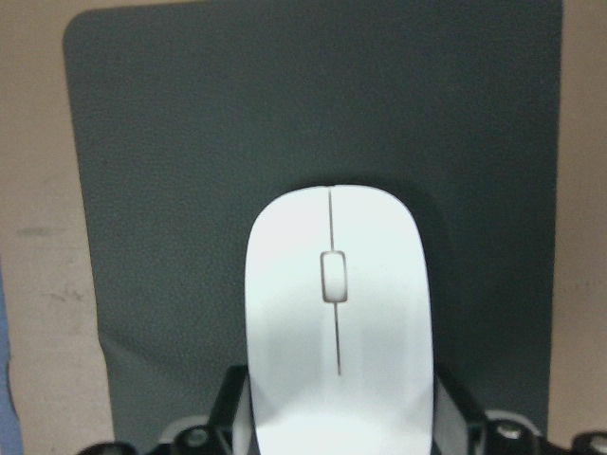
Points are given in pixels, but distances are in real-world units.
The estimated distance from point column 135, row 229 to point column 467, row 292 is 12.1 centimeters.
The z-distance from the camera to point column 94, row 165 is 15.9 centimeters.
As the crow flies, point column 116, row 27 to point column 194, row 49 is 2.8 centimeters.
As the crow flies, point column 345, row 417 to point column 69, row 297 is 11.1 centimeters.
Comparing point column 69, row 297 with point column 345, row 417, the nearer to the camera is point column 345, row 417.
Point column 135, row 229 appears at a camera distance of 16.1 centimeters.
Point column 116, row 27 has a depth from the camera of 15.1 centimeters.
